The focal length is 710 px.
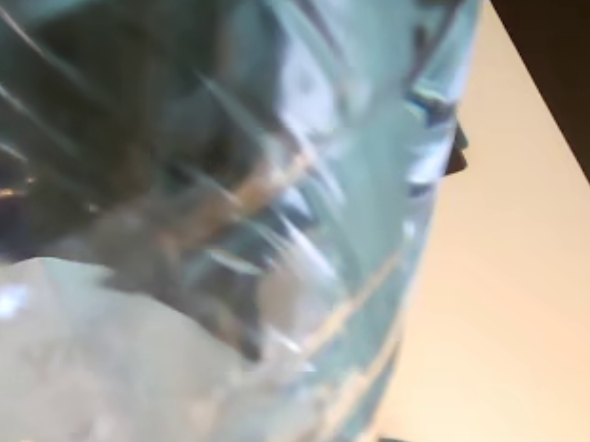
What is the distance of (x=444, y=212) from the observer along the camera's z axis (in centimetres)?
27.4

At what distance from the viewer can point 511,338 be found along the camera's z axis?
0.918 ft

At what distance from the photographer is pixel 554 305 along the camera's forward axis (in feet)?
0.848

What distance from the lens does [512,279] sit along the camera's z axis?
266 millimetres

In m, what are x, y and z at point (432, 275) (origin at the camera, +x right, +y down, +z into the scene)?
(0.054, 0.022, 0.294)

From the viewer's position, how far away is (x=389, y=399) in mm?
356

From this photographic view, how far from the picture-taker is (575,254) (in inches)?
9.58

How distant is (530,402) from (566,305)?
0.053 m

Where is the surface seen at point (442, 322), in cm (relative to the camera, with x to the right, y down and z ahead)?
(5.9, 4.2, 30.3)

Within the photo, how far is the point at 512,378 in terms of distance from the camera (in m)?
0.289

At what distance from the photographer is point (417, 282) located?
302 mm

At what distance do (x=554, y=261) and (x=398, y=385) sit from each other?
0.120 m

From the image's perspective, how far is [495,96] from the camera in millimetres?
237

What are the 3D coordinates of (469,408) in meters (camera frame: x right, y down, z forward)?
(0.073, 0.080, 0.316)

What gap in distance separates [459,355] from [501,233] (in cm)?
6.8
